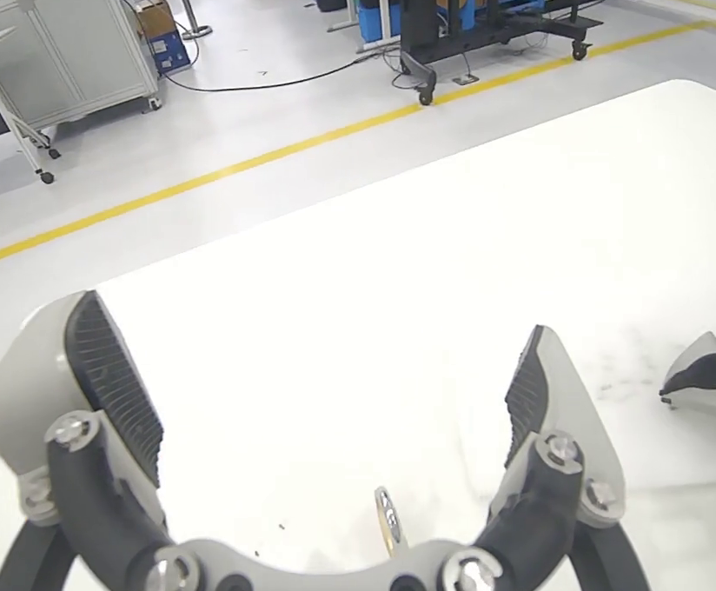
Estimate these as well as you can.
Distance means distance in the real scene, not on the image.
Between pixel <563, 176> and pixel <103, 241>, the distance is 1.90 meters.
Seen from the camera, pixel <103, 241> lies at a depth of 1.80 meters.
Relative to pixel <563, 176>, pixel <422, 162> is further back by 1.35 meters.
Looking through the camera, pixel <415, 332> is about 0.38 meters away.
